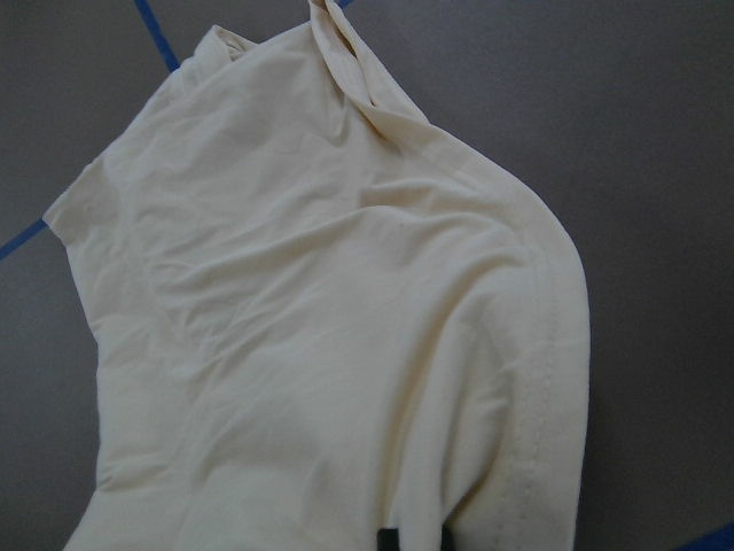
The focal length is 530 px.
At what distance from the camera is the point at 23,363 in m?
0.401

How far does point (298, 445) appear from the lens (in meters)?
0.272

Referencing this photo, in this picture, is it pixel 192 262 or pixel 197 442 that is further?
pixel 192 262

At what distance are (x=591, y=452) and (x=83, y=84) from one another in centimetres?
46.5

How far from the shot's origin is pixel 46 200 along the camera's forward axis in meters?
0.429

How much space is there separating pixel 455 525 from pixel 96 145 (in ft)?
1.303

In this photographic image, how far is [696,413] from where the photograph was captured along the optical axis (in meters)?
0.257

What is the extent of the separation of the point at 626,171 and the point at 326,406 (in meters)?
0.207

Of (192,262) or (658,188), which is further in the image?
(192,262)

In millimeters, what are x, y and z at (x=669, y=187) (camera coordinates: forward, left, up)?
(283, -161, 46)

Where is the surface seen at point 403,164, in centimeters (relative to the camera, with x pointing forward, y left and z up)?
(31.6, -2.1, 6.5)

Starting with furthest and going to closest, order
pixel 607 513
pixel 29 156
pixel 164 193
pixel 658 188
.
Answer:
1. pixel 29 156
2. pixel 164 193
3. pixel 658 188
4. pixel 607 513

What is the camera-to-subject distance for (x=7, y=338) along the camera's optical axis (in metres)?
0.412

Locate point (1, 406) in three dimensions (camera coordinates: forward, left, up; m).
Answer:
(0.400, 0.278, -0.101)

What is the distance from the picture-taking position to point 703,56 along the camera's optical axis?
29.2 centimetres

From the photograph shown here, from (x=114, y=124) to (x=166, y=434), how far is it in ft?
0.827

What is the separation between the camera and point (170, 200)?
0.375m

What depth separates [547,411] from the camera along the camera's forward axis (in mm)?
192

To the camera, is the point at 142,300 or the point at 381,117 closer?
the point at 381,117

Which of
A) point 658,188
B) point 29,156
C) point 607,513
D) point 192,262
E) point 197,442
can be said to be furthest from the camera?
point 29,156

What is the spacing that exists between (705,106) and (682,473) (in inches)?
7.57

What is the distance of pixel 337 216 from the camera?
0.322 meters

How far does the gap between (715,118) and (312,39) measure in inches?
9.93
